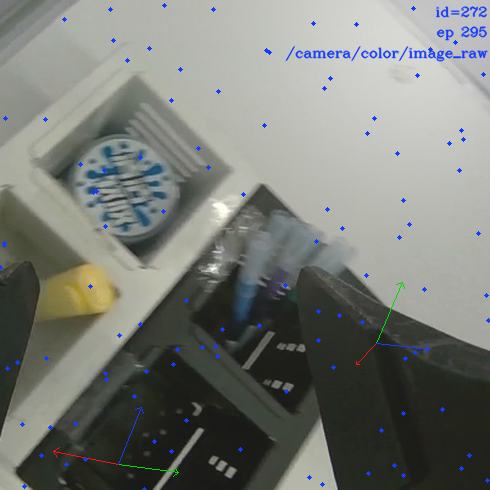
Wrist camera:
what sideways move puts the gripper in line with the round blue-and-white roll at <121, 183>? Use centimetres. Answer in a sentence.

Laterally, the round blue-and-white roll at <121, 183> lies away from the gripper tips by 3.1 centimetres to the left.

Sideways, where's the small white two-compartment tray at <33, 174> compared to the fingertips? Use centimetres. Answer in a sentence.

The sideways correction needed to align the end effector with the small white two-compartment tray at <33, 174> is 6.6 centimetres to the left.

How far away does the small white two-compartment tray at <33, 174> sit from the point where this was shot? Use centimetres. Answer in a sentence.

Along the camera's viewing axis, the small white two-compartment tray at <33, 174> is 22.7 centimetres out.

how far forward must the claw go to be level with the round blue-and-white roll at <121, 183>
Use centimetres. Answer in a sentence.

The approach depth from the fingertips to the round blue-and-white roll at <121, 183> is about 11.1 centimetres.

